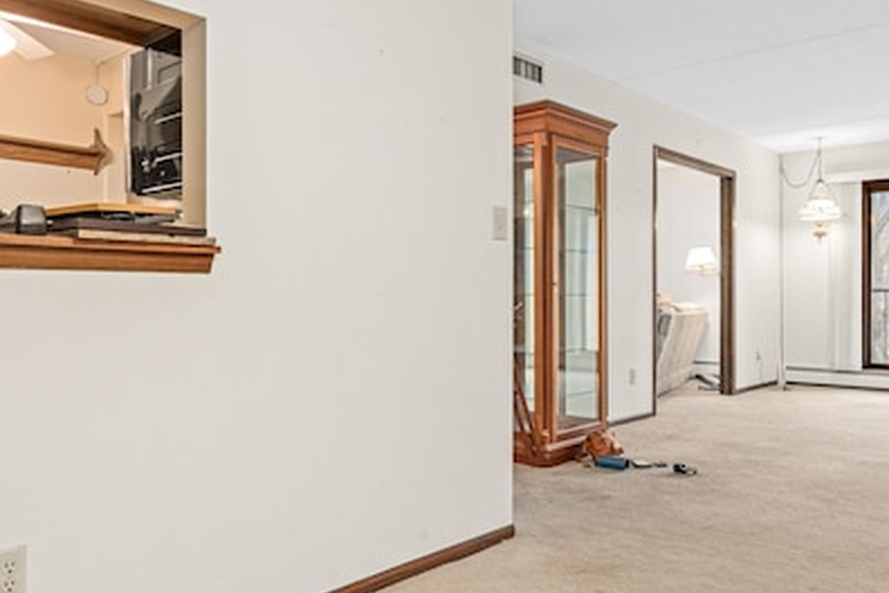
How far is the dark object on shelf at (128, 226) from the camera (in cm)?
181.7
